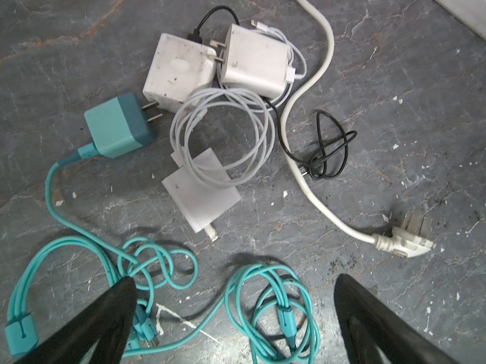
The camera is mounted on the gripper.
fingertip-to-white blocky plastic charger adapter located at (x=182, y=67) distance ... 0.176 metres.
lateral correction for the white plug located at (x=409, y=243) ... Right: 0.162 metres.
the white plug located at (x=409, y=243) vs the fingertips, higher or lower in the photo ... Higher.
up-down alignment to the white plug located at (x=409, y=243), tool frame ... Down: 0.053 metres.
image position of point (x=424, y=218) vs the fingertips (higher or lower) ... Higher.
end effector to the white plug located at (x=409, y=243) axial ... 0.080 metres.
